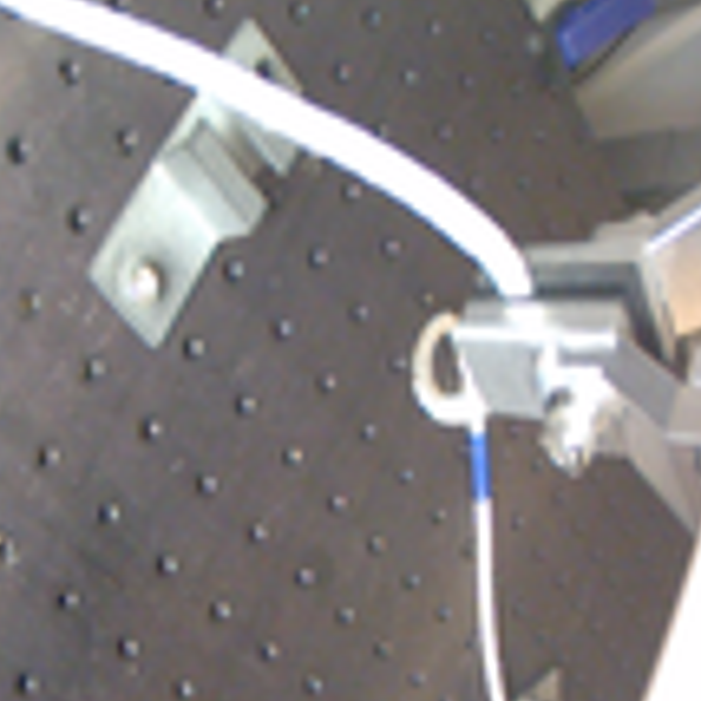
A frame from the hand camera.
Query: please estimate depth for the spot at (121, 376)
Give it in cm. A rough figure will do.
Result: approx. 21 cm
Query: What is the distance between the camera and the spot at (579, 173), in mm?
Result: approx. 352 mm
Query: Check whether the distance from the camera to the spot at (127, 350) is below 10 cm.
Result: no
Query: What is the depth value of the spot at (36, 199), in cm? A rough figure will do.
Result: approx. 19 cm
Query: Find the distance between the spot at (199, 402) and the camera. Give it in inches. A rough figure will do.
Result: approx. 9 in
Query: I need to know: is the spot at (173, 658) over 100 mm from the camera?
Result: yes
